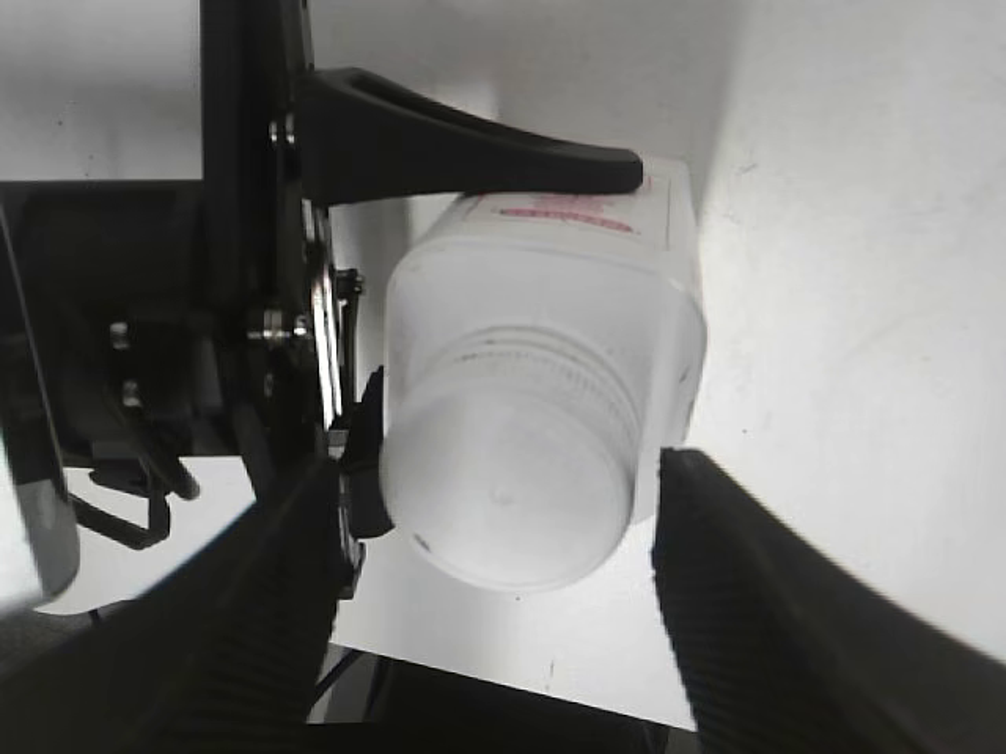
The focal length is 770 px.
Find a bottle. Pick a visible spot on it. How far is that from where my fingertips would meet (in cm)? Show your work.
Where the fingertips would meet: pixel (499, 510), depth ≈ 12.1 cm
Bottle: pixel (546, 325), depth ≈ 13.1 cm
Forward = object depth - fingertip depth = 13.1 - 12.1 = 1.0 cm
Right of the fingertips ≈ 0.8 cm
Down from the fingertips ≈ -2.9 cm
Total distance = sqrt(forward^2 + right^2 + down^2) = sqrt(1.0^2 + 0.8^2 + (-2.9)^2) = 3.2 cm
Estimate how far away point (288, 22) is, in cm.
17.3
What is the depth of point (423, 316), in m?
0.14
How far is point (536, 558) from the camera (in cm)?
12.3
